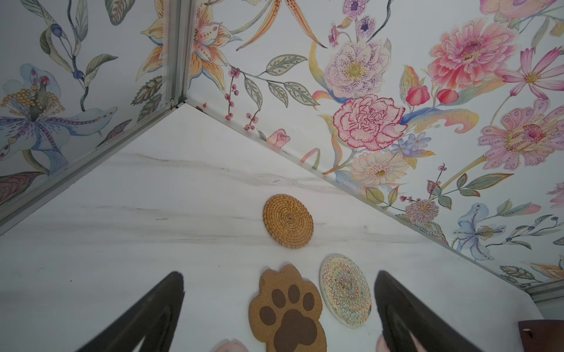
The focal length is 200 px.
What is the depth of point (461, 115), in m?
0.409
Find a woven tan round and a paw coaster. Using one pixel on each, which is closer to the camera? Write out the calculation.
Woven tan round: at (288, 221), depth ≈ 38.1 cm
Paw coaster: at (285, 309), depth ≈ 28.2 cm
Depths: 28.2 < 38.1
Closer: paw coaster
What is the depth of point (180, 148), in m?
0.385
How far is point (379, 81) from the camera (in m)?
0.406
